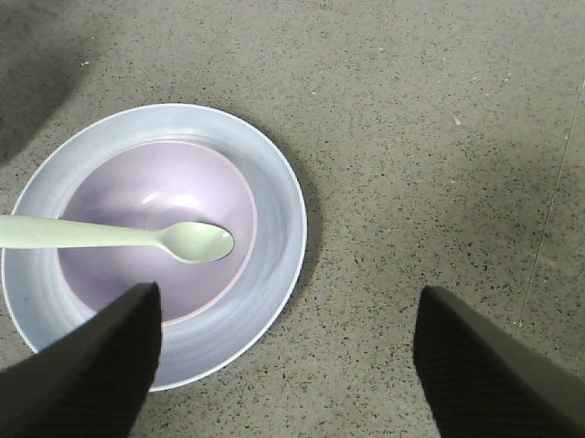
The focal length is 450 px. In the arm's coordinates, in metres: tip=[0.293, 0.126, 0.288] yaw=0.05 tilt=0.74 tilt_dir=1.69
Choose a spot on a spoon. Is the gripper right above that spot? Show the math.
Spoon: at (194, 242)
Spot straight below the gripper: (304, 354)
Error right in the picture: about -0.081 m
Error up in the picture: about 0.076 m
Picture right, in the arm's axes = (cos(yaw), sin(yaw)) = (cos(0.05), sin(0.05)) = (0.999, 0.050)
Picture up, in the arm's axes = (-sin(yaw), cos(yaw)) = (-0.050, 0.999)
Move = error right * picture right + error up * picture up = -0.081 * (0.999, 0.050) + 0.076 * (-0.050, 0.999) = (-0.085, 0.072) m
Target = tip + move = (0.293, 0.126) + (-0.085, 0.072) = (0.208, 0.198) m
Length of the move = sqrt((-0.085)^2 + 0.072^2) = 0.111 m
Lined up (within 0.02 m)? 0.111 >= 0.02, so no
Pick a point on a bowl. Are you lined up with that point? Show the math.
Bowl: at (206, 335)
Spot straight below the gripper: (304, 354)
Error right in the picture: about -0.069 m
Error up in the picture: about 0.011 m
Picture right, in the arm's axes = (cos(yaw), sin(yaw)) = (cos(0.05), sin(0.05)) = (0.999, 0.050)
Picture up, in the arm's axes = (-sin(yaw), cos(yaw)) = (-0.050, 0.999)
Move = error right * picture right + error up * picture up = -0.069 * (0.999, 0.050) + 0.011 * (-0.050, 0.999) = (-0.069, 0.008) m
Target = tip + move = (0.293, 0.126) + (-0.069, 0.008) = (0.224, 0.134) m
Length of the move = sqrt((-0.069)^2 + 0.008^2) = 0.069 m
Lined up (within 0.02 m)? 0.069 >= 0.02, so no
